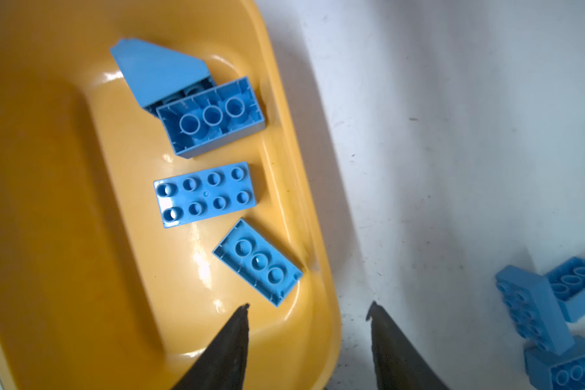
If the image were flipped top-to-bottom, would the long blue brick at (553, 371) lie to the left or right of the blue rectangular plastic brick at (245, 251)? Right.
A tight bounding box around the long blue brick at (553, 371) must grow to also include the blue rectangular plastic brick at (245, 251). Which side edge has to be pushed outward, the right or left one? Left.
